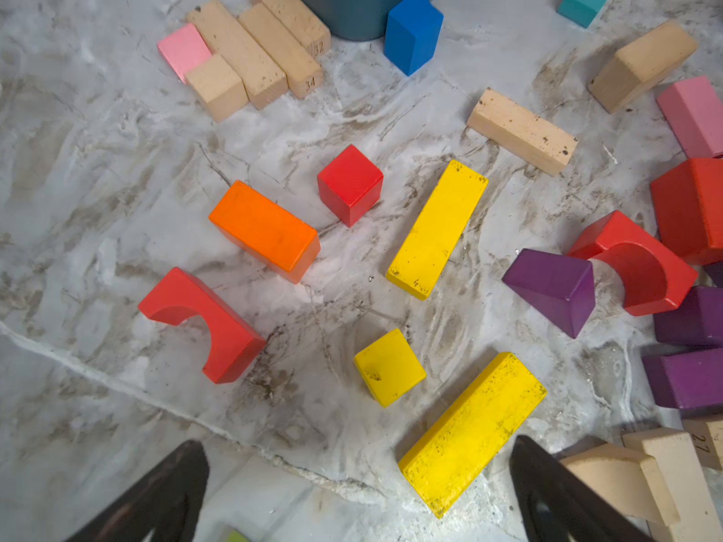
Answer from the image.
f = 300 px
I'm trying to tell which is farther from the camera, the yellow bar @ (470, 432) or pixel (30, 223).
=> Pixel (30, 223) lies farther out.
